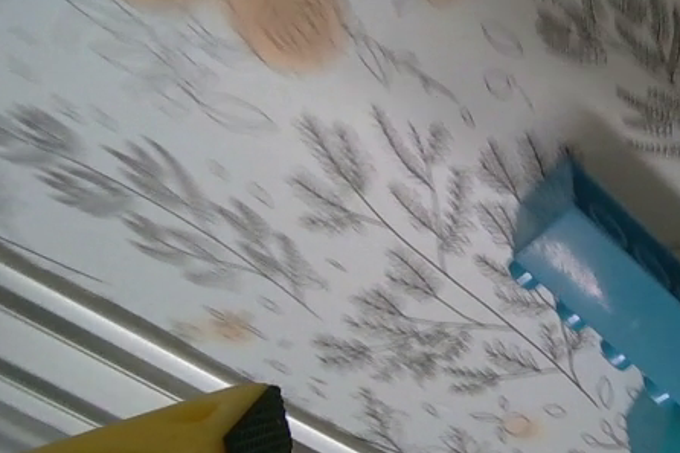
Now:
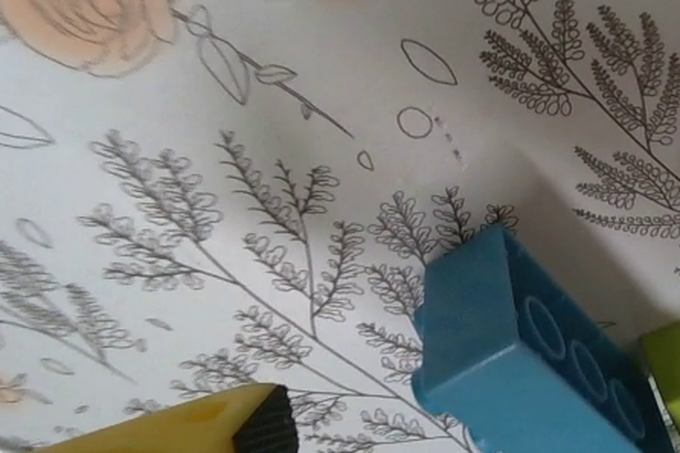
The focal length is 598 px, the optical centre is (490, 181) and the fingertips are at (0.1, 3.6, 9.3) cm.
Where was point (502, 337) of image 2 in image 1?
[563, 210]
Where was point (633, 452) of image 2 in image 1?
out of view
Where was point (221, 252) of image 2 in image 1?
[375, 199]
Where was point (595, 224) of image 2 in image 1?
[644, 152]
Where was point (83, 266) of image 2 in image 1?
[288, 217]
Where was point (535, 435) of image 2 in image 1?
[602, 298]
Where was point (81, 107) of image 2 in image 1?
[290, 98]
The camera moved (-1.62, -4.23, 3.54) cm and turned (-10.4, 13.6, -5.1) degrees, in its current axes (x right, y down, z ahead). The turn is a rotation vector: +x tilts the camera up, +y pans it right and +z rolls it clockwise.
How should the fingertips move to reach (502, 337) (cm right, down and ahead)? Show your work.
In image 1: (563, 210)
Lens distortion: small
Corrected for the turn = (563, 210) rotated by (10.4, -13.6, 5.1) degrees = (422, 101)
Parallax in y = 101 - 337 = -236 px
Pixels from centre = 101 - 181 = -80 px
Depth = (focal length × move down - pixels from centre × move ahead) / parallax = (598 × (-4.23) - (-80) × 3.54) / (-236) = (-2529.54 - (-283.2)) / (-236) = -2246.34 / (-236) = 9.5 cm
Right of the camera = (x - centre x) × depth / focal length = (502 - 490) × 9.5 / 598 = 0.2 cm
Down from the camera = (y - centre y) × depth / focal length = (337 - 181) × 9.5 / 598 = 2.5 cm
Offset = (right, down, depth) - fingertips = (0.2, 2.5, 9.5) - (0.1, 3.6, 9.3) = (0.1, -1.1, 0.2) cm
Between the fingers? maybe
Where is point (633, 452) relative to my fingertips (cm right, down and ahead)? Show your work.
In image 1: out of view, so can't triangulate
Estimated depth ≈ 11.0 cm
Right of the camera = (x - centre x) × depth / focal length = (633 - 490) × 11.0 / 598 = 2.6 cm
Down from the camera = (y - centre y) × depth / focal length = (452 - 181) × 11.0 / 598 = 5.0 cm
Offset = (right, down, depth) - fingertips = (2.6, 5.0, 11.0) - (0.1, 3.6, 9.3) = (2.5, 1.4, 1.7) cm
Between the fingers? no
